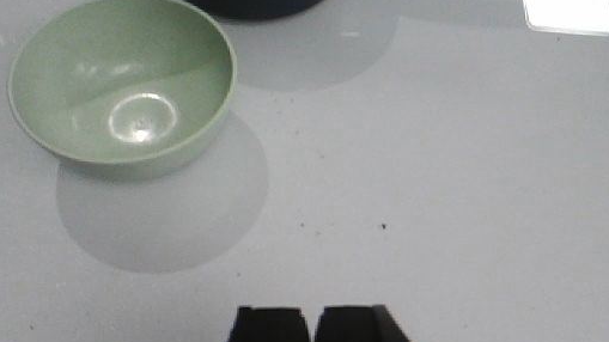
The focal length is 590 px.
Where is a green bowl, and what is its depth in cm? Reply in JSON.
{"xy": [120, 86], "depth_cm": 43.0}
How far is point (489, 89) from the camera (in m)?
0.441
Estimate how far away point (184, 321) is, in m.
0.345
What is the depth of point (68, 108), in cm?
41.3
